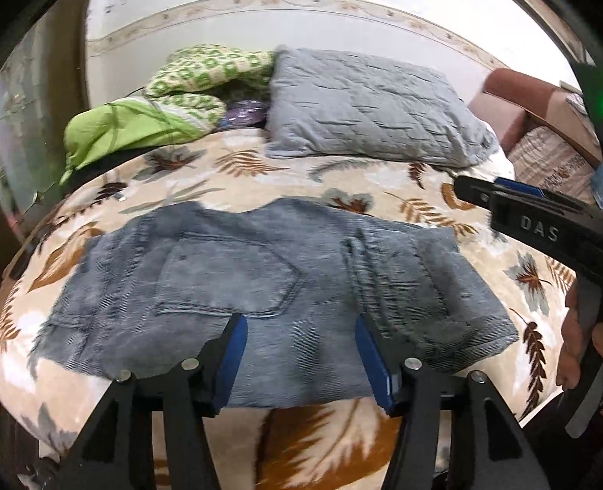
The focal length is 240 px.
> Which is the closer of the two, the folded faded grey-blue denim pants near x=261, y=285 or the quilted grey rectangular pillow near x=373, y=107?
The folded faded grey-blue denim pants.
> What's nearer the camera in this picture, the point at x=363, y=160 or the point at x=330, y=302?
The point at x=330, y=302.
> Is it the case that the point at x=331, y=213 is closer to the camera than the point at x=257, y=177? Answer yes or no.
Yes.
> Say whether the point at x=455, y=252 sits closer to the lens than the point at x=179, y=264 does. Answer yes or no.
No.
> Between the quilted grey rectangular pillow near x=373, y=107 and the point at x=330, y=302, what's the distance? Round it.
49 cm.
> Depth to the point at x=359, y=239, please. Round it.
27 cm.
